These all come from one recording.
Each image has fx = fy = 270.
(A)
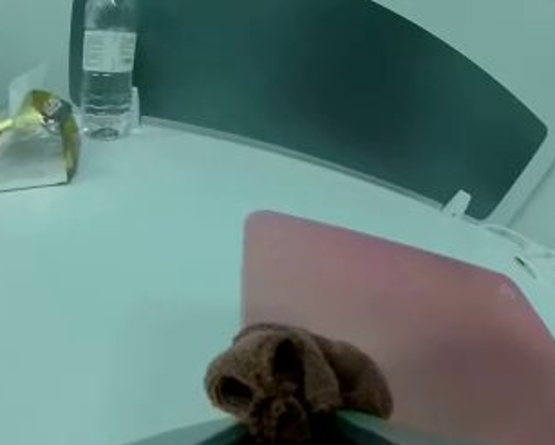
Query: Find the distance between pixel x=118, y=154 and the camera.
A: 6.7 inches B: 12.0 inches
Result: B: 12.0 inches
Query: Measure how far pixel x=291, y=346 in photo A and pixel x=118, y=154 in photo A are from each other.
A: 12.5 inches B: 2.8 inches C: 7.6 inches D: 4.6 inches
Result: A: 12.5 inches
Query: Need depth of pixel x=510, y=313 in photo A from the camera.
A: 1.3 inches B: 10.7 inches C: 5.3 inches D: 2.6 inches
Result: B: 10.7 inches
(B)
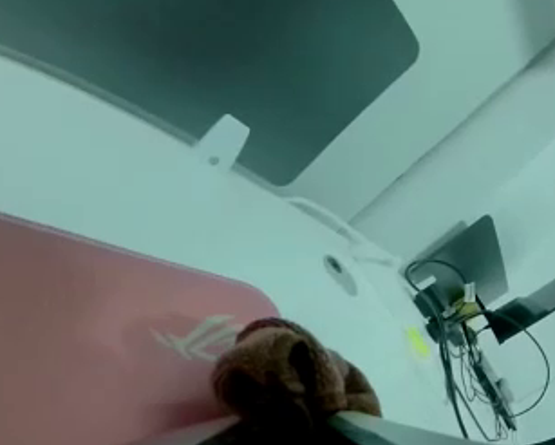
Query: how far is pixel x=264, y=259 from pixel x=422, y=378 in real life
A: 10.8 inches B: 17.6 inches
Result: A: 10.8 inches
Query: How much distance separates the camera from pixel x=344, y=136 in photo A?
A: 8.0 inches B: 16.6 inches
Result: B: 16.6 inches
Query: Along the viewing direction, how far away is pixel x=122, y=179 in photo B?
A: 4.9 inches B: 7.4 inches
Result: B: 7.4 inches
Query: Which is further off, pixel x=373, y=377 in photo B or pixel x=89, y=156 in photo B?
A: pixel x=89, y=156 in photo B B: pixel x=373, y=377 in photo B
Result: B: pixel x=373, y=377 in photo B
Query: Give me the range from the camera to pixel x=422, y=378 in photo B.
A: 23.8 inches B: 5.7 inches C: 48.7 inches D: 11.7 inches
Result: D: 11.7 inches
